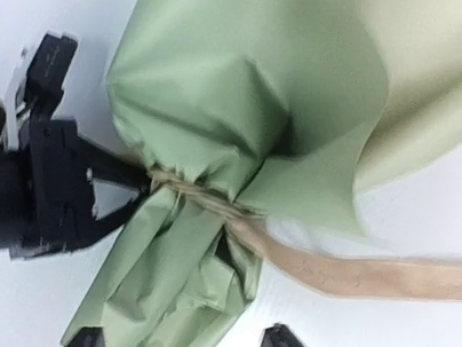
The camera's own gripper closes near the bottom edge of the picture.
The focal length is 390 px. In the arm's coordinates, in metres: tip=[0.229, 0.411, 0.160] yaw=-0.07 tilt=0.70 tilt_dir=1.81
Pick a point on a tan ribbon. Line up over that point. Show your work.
Tan ribbon: pixel (396, 274)
Spot straight below the gripper: (243, 274)
Error right in the image ≈ 0.102 m
Error up in the image ≈ -0.009 m
Image right, in the arm's axes = (cos(yaw), sin(yaw)) = (cos(-0.07), sin(-0.07)) = (0.998, -0.070)
Image up, in the arm's axes = (-sin(yaw), cos(yaw)) = (0.070, 0.998)
Move = error right × image right + error up × image up = 0.102 × (0.998, -0.070) + (-0.009) × (0.070, 0.998) = (0.101, -0.016) m
Goal = tip + move = (0.229, 0.411) + (0.101, -0.016) = (0.330, 0.395) m
Distance to move = √(0.101² + (-0.016)²) = 0.102 m
Lined up before the move (within 0.02 m)? 0.102 ≥ 0.02, so no
